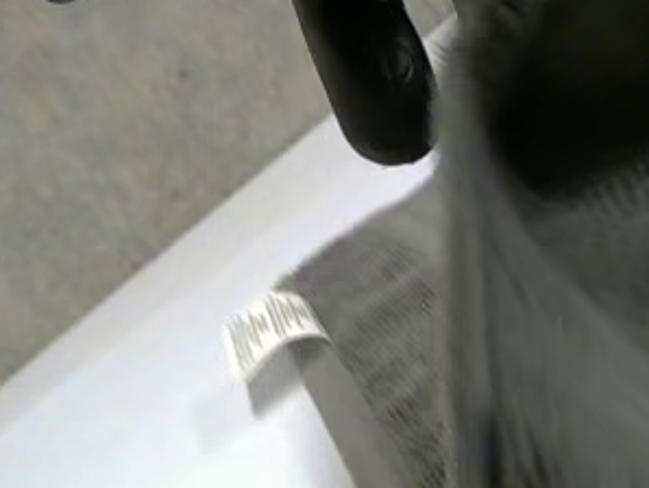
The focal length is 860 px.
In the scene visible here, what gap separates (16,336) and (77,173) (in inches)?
5.47

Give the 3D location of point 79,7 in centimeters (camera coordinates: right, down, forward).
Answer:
(-18.3, -17.9, 66.3)

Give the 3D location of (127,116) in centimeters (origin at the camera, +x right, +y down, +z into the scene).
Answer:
(-15.2, -10.0, 68.9)

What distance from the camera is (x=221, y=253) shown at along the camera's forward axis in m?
0.621

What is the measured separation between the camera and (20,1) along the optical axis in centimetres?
65.2

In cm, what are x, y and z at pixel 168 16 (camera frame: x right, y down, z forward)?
(-12.0, -17.8, 67.9)

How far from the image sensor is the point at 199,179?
2.340ft

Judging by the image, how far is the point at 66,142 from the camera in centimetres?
68.4

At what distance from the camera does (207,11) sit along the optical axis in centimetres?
68.4

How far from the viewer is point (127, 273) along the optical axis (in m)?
0.714

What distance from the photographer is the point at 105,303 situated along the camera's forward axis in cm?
70.9

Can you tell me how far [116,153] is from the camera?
694 millimetres

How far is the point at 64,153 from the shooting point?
0.685m
